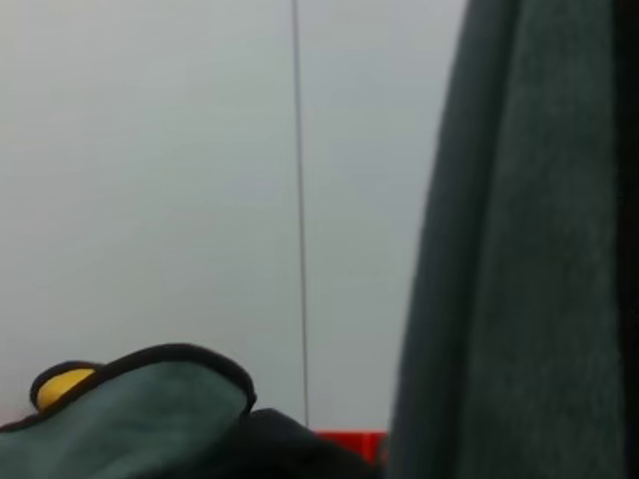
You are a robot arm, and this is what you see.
Q: Let me check the distance from pixel (137, 160) to pixel (171, 174). Measure in millimetres. No need to be exact.
A: 20
Q: What's the distance from my viewpoint to pixel (25, 251), in millimetres? No need to be exact.
A: 496
Q: How far does the camera sit from pixel (27, 27), in millimetres? No need to be exact.
A: 518
